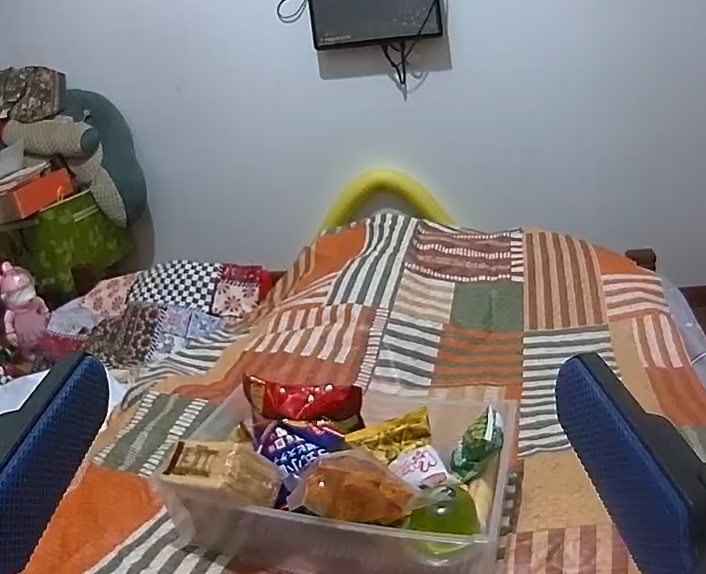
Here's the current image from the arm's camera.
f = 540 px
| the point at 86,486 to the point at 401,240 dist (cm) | 61.7 |
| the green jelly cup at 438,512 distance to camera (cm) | 32.6 |
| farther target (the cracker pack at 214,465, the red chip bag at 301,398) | red chip bag |
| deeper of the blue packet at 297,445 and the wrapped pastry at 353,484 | blue packet |
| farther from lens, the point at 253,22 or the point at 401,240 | point at 253,22 |
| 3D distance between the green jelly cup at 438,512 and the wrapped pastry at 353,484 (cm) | 6.0 |
